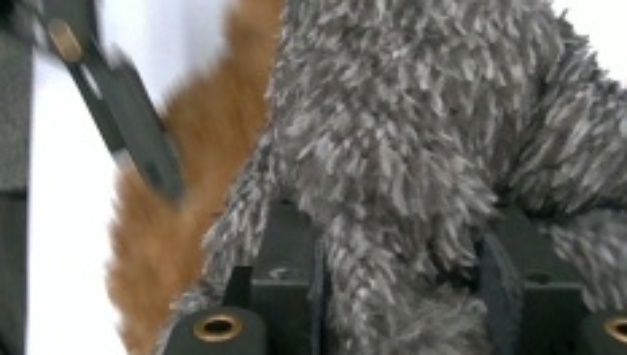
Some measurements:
In camera coordinates, the spot at pixel (343,119) has a depth of four inches.
In camera coordinates, the grey plush toy located at (461,125) has a depth of four inches.
In camera coordinates, the spot at pixel (192,57) has a depth of twelve inches.
